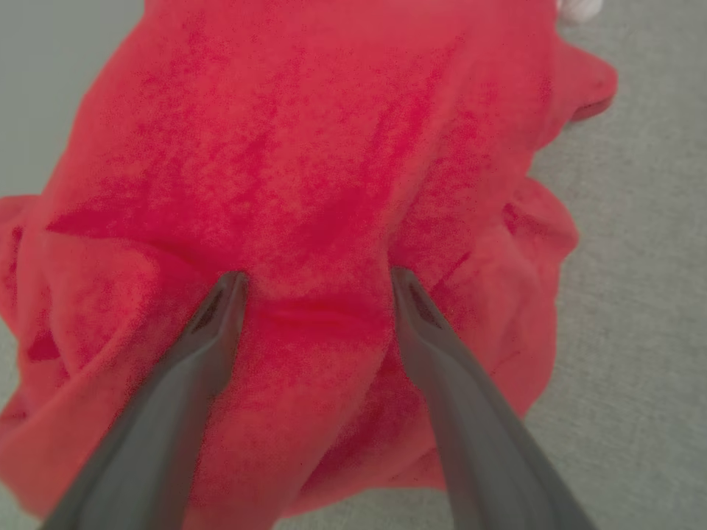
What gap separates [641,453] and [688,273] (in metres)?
0.071

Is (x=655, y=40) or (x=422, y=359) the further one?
(x=655, y=40)

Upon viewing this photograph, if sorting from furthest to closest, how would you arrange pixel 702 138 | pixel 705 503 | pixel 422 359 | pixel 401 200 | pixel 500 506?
1. pixel 702 138
2. pixel 705 503
3. pixel 401 200
4. pixel 422 359
5. pixel 500 506

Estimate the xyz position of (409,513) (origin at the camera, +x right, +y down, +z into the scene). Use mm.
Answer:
(20, 91, 133)

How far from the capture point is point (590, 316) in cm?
14.1

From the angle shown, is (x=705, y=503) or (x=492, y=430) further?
(x=705, y=503)

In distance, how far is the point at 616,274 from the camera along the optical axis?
14.4 cm

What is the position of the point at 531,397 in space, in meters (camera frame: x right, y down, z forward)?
(0.062, 0.046, 0.129)

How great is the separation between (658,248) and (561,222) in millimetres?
46

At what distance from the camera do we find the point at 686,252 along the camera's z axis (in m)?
0.144

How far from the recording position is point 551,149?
0.517ft

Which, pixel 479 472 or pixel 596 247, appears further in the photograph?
pixel 596 247

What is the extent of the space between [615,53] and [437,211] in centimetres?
14.3

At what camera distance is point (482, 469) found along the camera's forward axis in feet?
0.193

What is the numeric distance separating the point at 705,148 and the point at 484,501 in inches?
7.42

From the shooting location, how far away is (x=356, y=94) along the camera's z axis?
0.106 metres

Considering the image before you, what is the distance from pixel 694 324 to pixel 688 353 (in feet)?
0.038

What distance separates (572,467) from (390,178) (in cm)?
12.2

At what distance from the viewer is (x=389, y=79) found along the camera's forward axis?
0.106 metres

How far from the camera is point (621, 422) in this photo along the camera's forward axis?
133mm

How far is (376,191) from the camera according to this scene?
0.104 meters

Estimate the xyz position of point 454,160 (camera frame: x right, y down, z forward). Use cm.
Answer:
(3.1, -3.2, 11.0)

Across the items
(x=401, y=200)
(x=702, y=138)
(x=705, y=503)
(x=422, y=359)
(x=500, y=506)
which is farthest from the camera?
(x=702, y=138)
